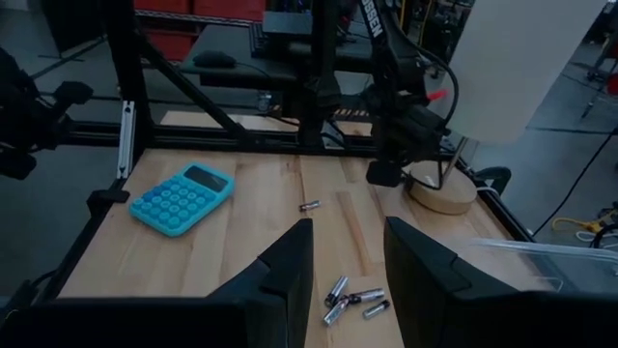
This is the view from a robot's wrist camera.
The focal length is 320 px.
For the fingertips to be even with the silver battery at (333, 296), the arm must advance 24.9 cm.
To aim directly at the silver battery at (333, 296), the end effector must shift, in its own camera frame, down.
